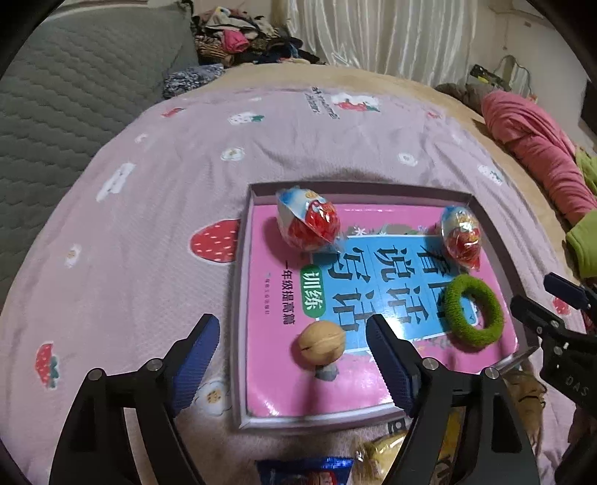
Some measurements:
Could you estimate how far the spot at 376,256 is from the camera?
~8.6 inches
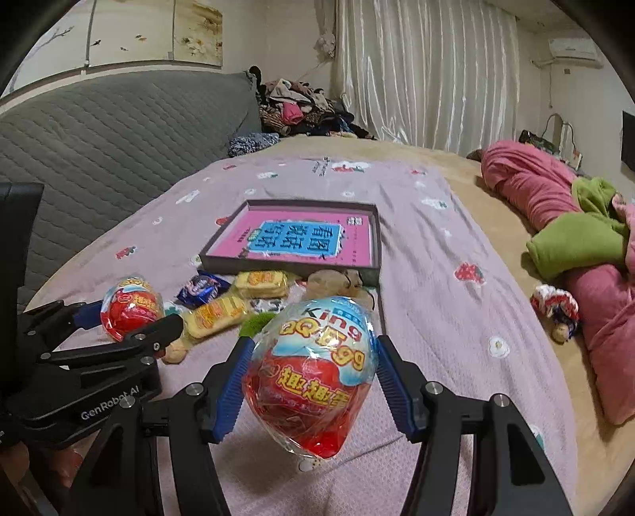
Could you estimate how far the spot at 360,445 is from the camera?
~7.1 inches
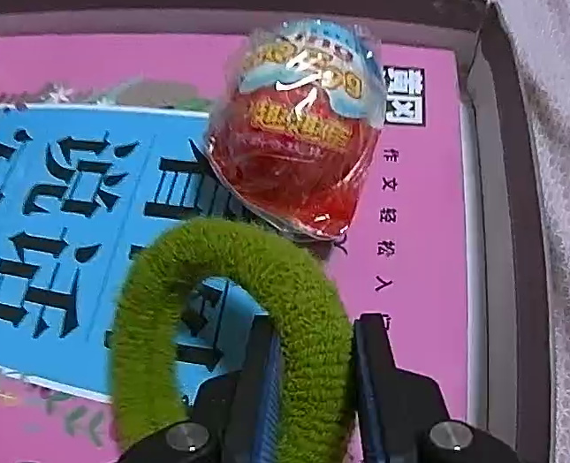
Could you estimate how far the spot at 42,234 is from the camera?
~7.3 inches
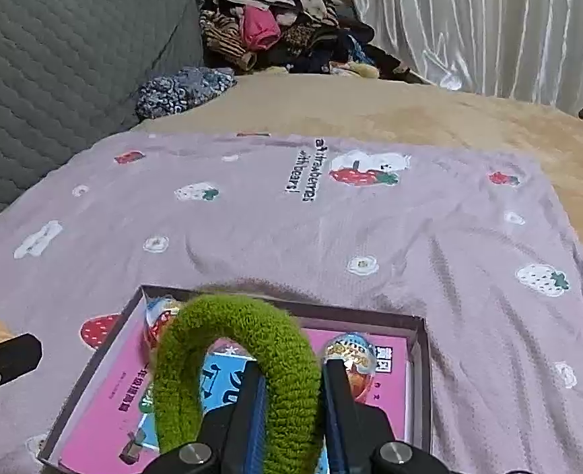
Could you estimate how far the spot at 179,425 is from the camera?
~5.4 inches
